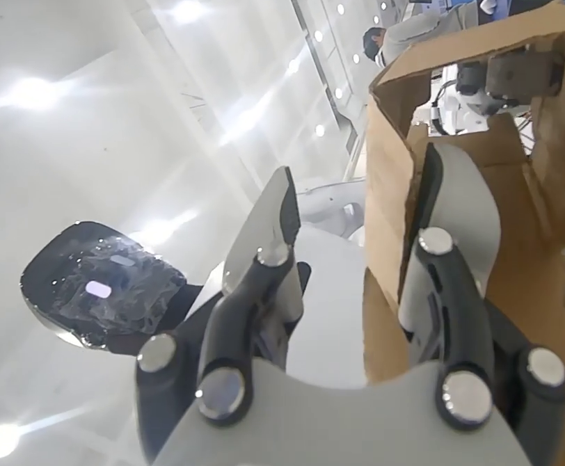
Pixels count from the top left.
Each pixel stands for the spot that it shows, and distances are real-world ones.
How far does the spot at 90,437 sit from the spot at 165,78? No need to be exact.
roughly 4.0 metres
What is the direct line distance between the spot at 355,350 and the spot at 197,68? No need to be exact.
roughly 4.7 metres
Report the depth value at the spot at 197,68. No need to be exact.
roughly 4.3 metres
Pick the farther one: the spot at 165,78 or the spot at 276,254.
the spot at 165,78
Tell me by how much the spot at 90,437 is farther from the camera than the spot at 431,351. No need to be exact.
roughly 3.8 metres
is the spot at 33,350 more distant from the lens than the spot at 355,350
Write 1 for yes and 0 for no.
1
